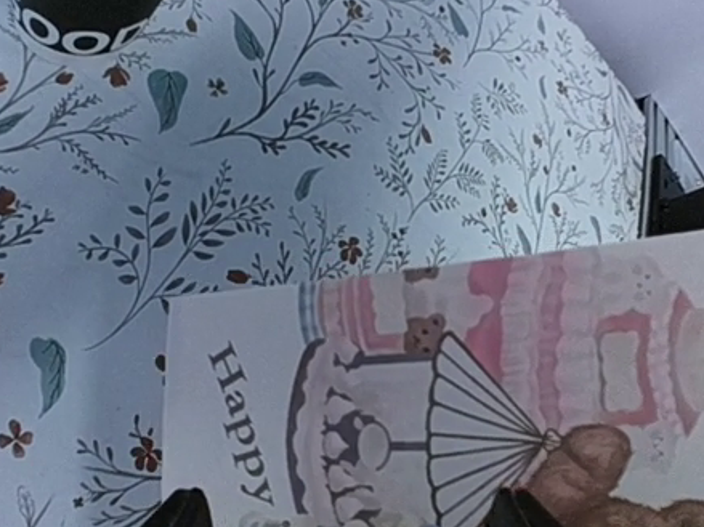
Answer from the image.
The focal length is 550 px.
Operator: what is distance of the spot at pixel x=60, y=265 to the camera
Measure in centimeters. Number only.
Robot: 18.6
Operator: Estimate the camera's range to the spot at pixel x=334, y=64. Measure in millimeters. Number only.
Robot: 296
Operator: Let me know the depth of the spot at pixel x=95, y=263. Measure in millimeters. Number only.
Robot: 194
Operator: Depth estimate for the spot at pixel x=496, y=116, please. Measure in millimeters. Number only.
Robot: 376
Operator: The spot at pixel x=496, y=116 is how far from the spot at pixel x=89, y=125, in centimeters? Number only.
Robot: 27.8
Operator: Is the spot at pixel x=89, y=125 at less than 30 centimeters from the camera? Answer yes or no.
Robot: Yes
